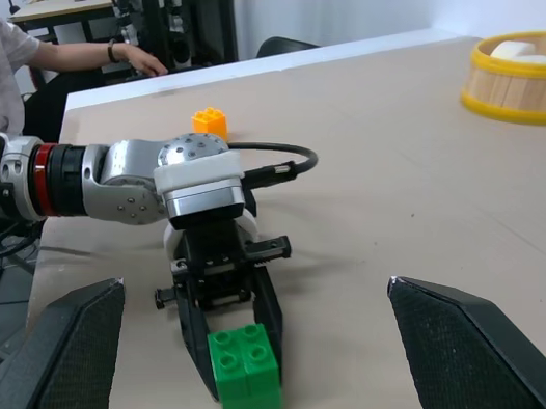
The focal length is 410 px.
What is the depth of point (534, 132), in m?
0.482
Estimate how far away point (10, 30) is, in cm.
100.4
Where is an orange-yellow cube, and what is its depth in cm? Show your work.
Location: (210, 119)
Edge pixels: (193, 117), (226, 126)
Apparent size = sqrt((226 - 193)^2 + (126 - 117)^2) = 34 px
Actual size: about 4.3 cm
Depth = focal length * actual size / apparent size = 410 * 4.3 / 34 = 51.9 cm
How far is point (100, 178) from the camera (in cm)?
30.9
